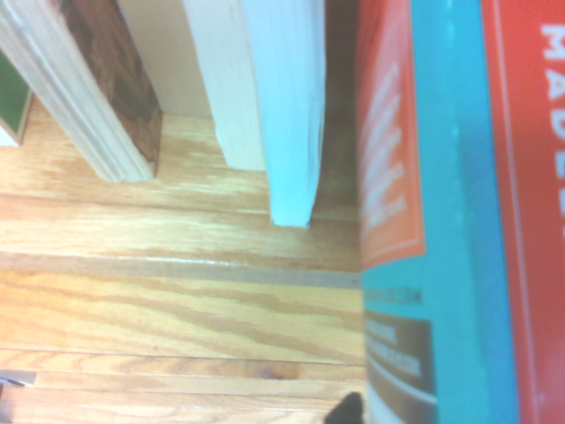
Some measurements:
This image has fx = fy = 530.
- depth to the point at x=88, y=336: 48.6cm
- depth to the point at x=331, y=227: 18.5cm
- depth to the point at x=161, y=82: 17.7cm
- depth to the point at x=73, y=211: 17.6cm
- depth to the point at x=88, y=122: 15.0cm
